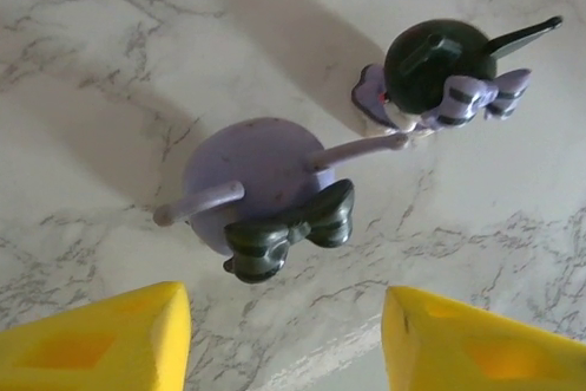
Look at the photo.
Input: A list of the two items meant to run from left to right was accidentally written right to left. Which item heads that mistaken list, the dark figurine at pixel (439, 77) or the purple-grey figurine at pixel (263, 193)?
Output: the dark figurine
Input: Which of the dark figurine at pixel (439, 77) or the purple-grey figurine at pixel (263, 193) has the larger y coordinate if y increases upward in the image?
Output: the dark figurine
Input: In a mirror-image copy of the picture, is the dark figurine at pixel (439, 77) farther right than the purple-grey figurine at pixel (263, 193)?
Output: no
